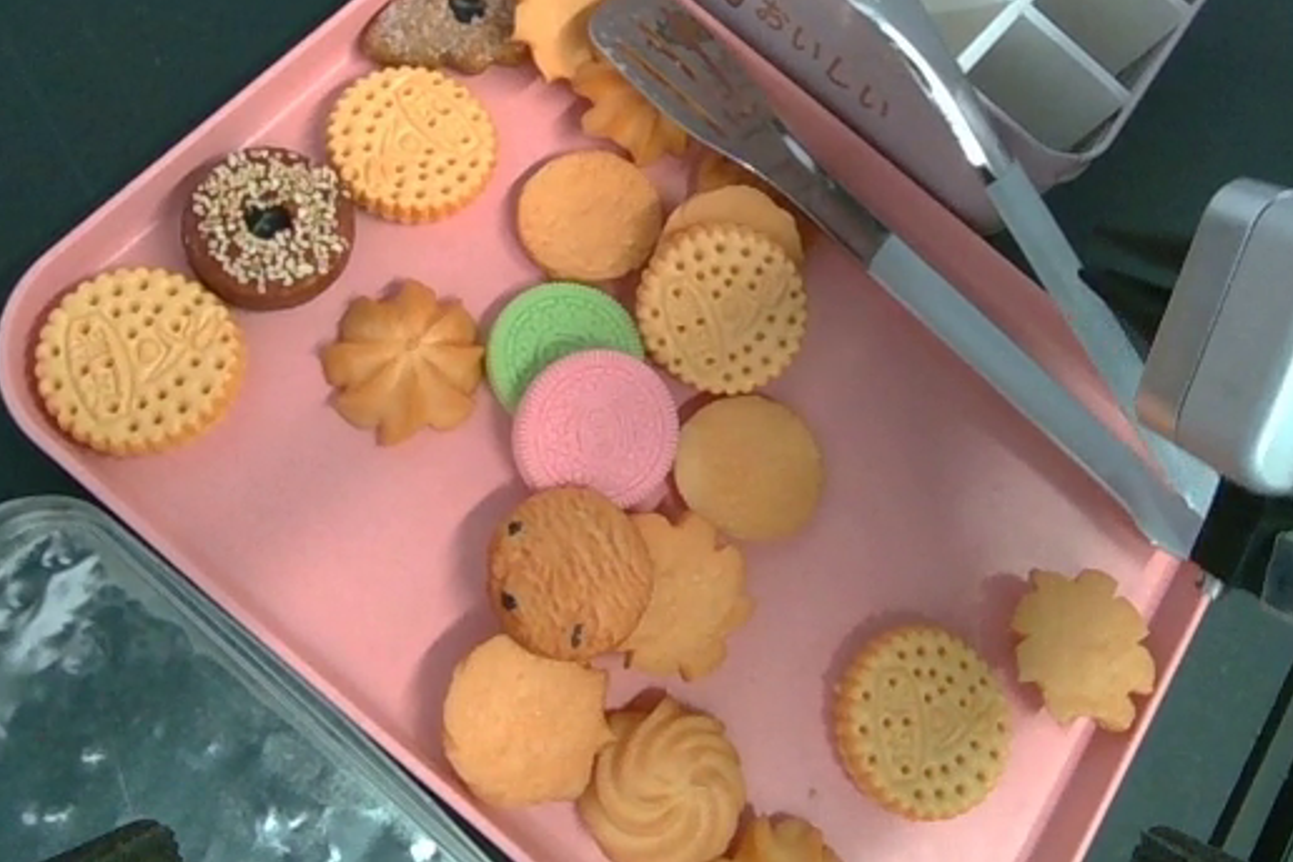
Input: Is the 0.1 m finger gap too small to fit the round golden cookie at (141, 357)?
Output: Nope
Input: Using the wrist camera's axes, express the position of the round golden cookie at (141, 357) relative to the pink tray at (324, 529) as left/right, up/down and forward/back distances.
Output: Left: 0.04 m, then up: 0.04 m, then back: 0.01 m
